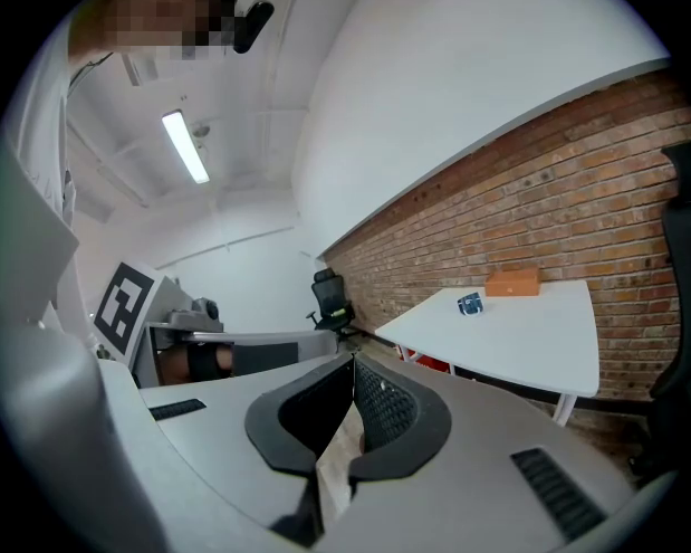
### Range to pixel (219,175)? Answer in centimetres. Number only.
221.7

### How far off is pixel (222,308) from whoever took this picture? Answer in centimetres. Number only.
241.2

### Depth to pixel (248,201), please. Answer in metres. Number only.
2.716

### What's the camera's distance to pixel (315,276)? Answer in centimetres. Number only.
251.2

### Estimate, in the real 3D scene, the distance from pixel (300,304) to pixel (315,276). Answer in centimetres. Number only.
69.9

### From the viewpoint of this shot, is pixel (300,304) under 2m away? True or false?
false

